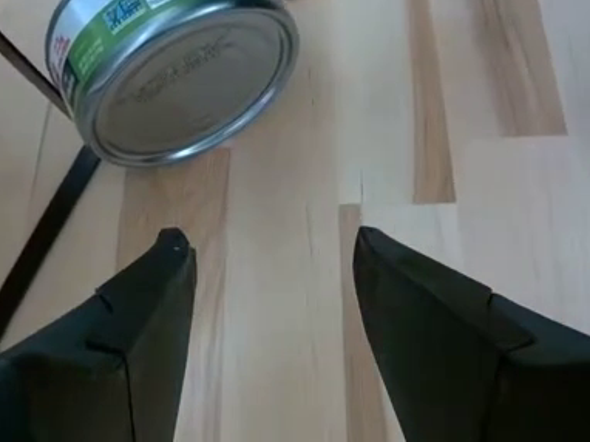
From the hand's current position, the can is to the left.
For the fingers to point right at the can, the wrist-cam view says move up.
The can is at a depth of 5.9 inches.
